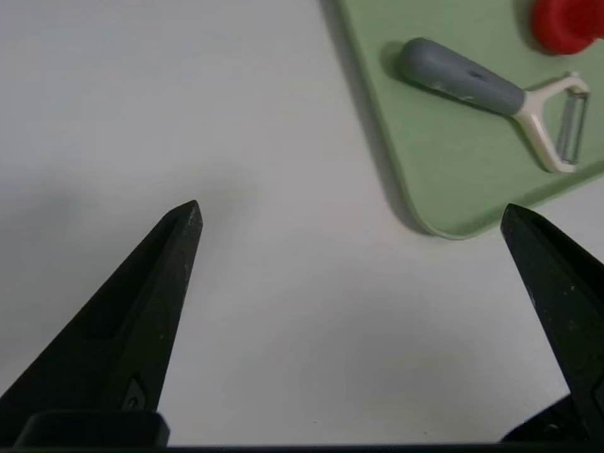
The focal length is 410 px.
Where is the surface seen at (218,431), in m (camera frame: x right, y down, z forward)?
(-0.045, 0.111, 0.221)

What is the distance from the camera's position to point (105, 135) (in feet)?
0.677

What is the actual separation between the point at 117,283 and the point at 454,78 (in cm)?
21.0

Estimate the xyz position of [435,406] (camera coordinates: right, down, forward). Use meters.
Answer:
(0.085, 0.114, 0.251)

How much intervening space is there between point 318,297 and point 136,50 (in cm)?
16.2

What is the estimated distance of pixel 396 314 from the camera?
0.244m

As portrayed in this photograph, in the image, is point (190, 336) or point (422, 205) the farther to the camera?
point (422, 205)

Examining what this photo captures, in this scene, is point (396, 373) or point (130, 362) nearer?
point (130, 362)

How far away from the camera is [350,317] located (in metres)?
0.237

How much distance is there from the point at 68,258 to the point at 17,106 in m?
0.075

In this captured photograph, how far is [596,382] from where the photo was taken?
0.079 metres

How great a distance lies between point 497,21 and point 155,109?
0.219 metres

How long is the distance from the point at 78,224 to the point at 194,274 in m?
0.061

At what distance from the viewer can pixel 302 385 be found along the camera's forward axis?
231 millimetres

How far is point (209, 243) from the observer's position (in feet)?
0.717

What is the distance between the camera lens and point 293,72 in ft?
0.749

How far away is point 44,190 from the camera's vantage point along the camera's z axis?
0.201 meters

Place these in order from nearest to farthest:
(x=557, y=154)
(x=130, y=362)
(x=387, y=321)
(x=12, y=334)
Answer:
(x=130, y=362)
(x=12, y=334)
(x=387, y=321)
(x=557, y=154)

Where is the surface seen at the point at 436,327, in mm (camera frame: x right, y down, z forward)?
(85, 64, 250)

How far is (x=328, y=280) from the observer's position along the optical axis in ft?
0.767

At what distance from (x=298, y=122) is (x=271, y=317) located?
0.110 m

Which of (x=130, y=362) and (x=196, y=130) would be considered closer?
(x=130, y=362)

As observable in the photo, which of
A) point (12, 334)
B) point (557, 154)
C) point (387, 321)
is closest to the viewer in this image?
point (12, 334)
